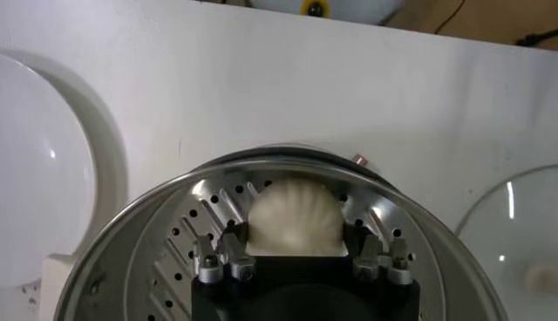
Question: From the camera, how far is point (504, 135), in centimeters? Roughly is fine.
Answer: That's 37 centimeters.

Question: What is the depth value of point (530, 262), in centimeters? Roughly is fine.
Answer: The depth is 38 centimeters.

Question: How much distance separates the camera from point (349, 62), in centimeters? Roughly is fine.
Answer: Roughly 36 centimeters from the viewpoint.

